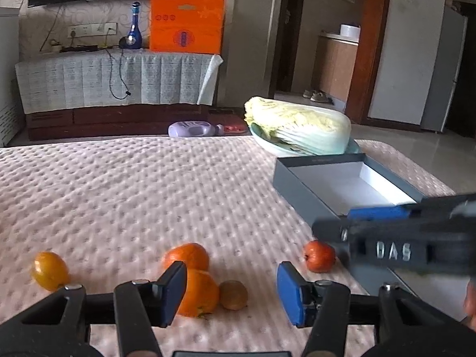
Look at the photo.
[request] Relative to the yellow-orange fruit seen at [49, 270], is steering to the right a move toward or away from it?
[reply] away from
[request] To pass between the yellow-orange fruit seen at [49, 270] and the small red fruit seen at [320, 255] without going around either, which side of the small red fruit seen at [320, 255] should the fingers skim past, right or left?
[reply] left
